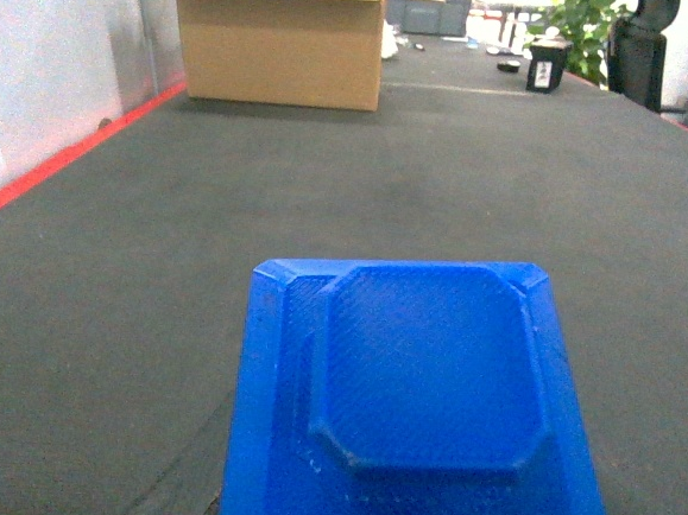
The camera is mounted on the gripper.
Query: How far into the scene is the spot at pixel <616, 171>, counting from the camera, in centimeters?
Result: 89.6 cm
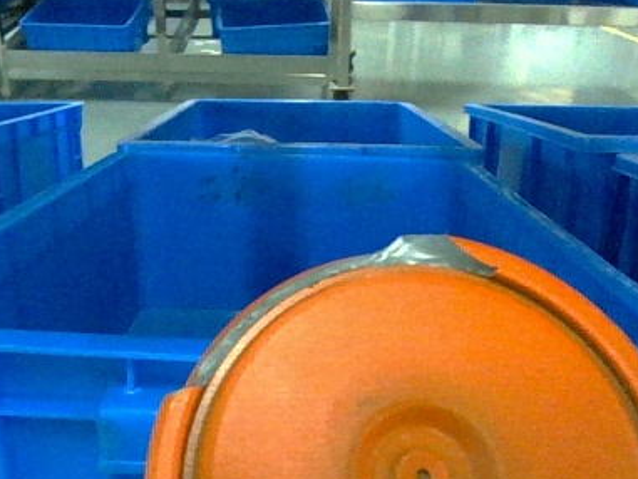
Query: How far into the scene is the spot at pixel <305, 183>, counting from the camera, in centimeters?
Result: 62.7 cm
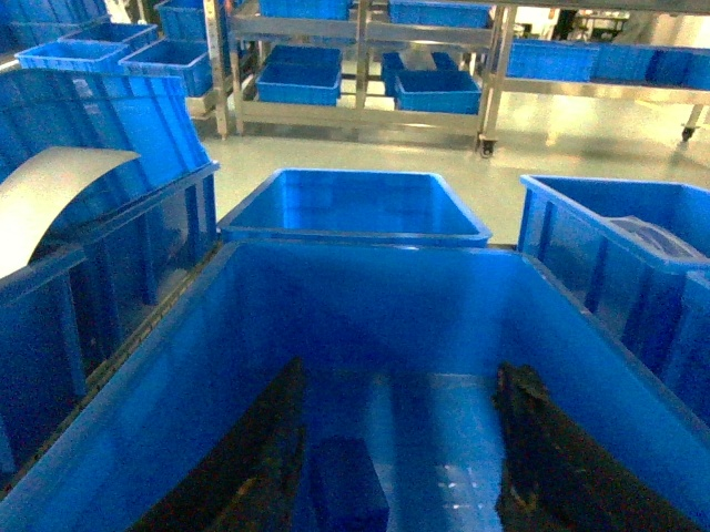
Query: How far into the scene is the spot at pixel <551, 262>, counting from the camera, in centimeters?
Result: 76.1 cm
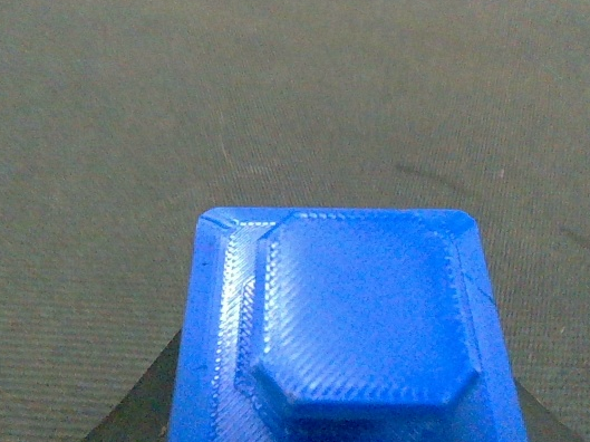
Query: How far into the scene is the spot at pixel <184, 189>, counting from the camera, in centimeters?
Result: 19.8 cm
